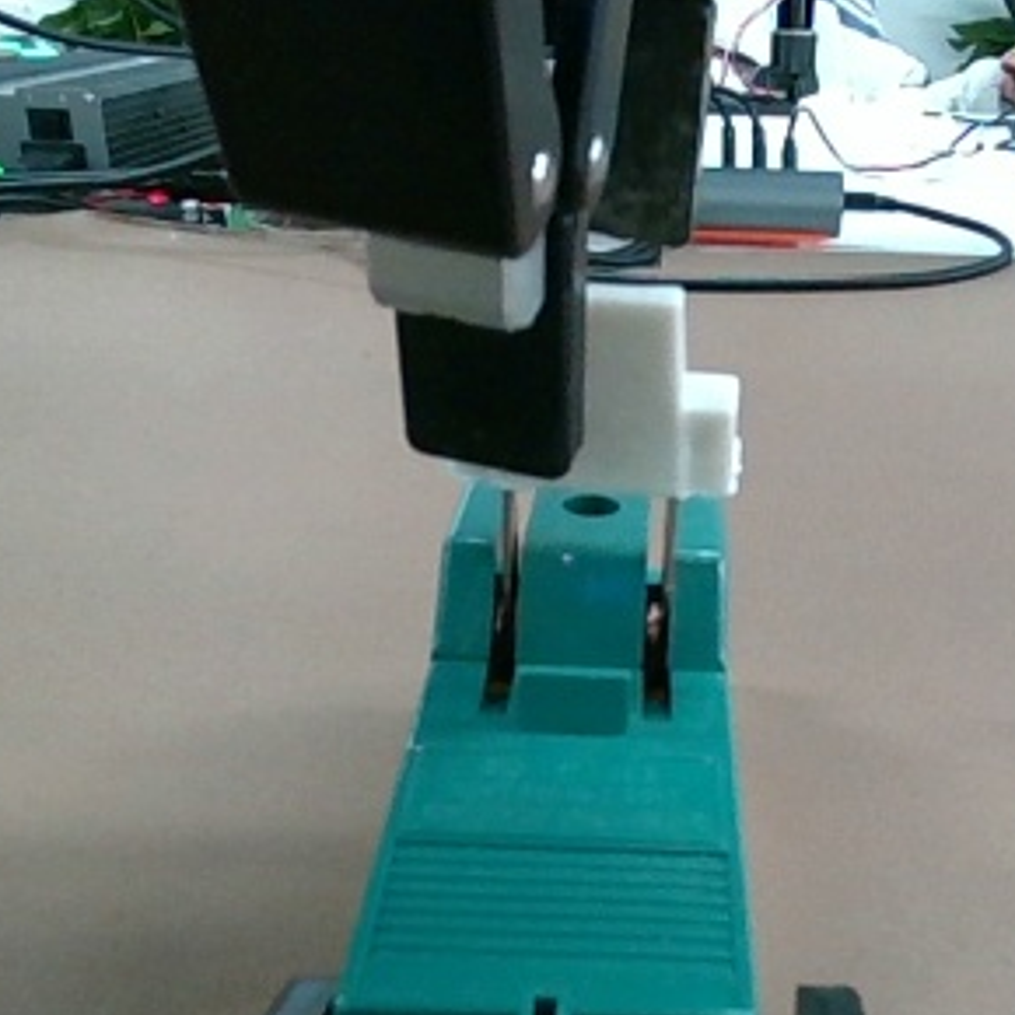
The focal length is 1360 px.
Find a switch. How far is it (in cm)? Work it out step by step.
Position in the image: (558, 922)
Endpoints: (379, 838), (742, 866)
Apparent size = √((742 − 379)² + (866 − 838)²) = 364 px
Real size ≈ 4.3 cm
Depth = focal length × real size / apparent size = 1360 × 4.3 / 364 = 16.1 cm
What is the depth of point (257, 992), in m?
0.179
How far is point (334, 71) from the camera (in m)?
0.121
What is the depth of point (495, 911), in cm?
14.9
